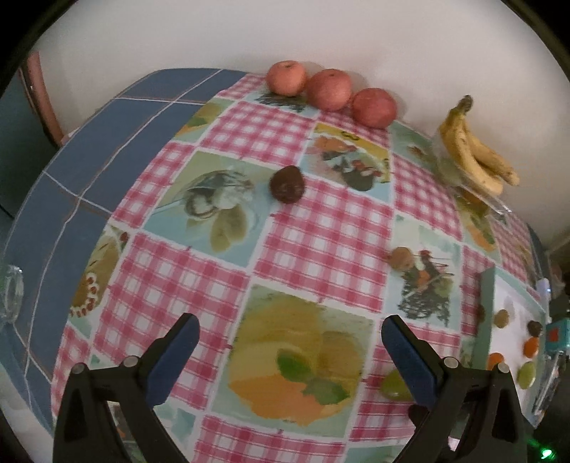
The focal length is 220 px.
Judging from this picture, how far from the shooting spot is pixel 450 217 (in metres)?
0.24

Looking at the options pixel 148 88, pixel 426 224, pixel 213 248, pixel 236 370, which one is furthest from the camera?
pixel 148 88

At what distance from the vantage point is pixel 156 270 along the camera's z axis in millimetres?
166

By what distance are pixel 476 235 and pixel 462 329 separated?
0.15 metres

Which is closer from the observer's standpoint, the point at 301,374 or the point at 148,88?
the point at 301,374

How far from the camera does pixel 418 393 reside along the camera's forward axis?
0.203 feet

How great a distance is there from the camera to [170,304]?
0.16 meters

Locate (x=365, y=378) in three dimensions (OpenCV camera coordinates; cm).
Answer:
(6.6, 11.1, 15.7)

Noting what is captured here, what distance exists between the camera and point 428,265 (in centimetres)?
21.2

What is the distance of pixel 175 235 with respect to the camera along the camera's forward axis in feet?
0.59

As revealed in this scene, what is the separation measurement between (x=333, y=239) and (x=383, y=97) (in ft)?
0.84

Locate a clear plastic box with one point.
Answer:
(495, 207)

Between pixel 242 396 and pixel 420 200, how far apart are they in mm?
294

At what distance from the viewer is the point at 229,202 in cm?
20.3

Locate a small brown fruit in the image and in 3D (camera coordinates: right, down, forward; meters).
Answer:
(402, 257), at (0.110, 0.007, 0.191)

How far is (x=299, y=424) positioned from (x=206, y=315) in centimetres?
11.7

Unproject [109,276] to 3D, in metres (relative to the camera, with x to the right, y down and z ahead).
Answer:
(-0.168, 0.024, 0.154)

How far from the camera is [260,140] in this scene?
0.24 metres
